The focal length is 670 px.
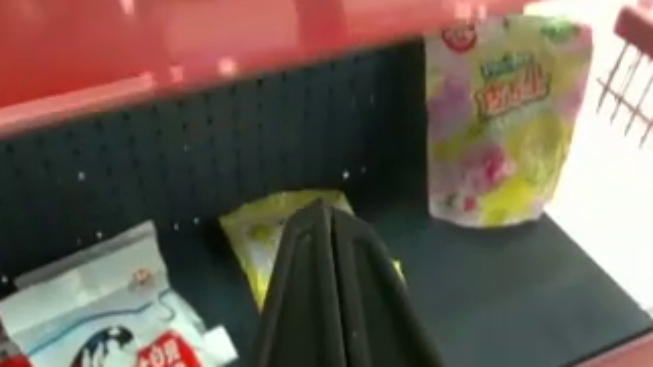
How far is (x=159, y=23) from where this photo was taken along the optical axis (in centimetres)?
19.9

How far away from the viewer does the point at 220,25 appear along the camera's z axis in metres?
0.206

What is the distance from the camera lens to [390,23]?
9.05 inches

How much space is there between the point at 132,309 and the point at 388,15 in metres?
0.395

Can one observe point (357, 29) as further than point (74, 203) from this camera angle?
No

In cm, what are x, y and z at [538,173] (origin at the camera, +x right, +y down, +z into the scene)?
(21.1, -0.8, 68.9)

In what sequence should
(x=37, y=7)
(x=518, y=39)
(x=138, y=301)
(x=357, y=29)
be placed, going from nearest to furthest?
(x=37, y=7)
(x=357, y=29)
(x=138, y=301)
(x=518, y=39)

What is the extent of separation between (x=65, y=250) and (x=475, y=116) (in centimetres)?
41.1

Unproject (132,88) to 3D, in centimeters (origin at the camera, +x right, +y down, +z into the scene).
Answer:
(-5.7, -2.8, 19.9)

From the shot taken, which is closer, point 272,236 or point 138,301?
point 138,301

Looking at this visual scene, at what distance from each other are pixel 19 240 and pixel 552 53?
52.5cm

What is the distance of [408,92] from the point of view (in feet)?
2.279

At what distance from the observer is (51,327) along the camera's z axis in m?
0.523

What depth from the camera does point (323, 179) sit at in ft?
2.364

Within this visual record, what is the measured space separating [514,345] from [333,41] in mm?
448

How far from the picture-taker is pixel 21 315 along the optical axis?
20.50 inches

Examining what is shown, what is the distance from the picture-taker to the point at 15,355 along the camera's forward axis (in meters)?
0.515

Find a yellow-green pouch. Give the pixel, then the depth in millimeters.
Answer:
[503,108], 658 millimeters
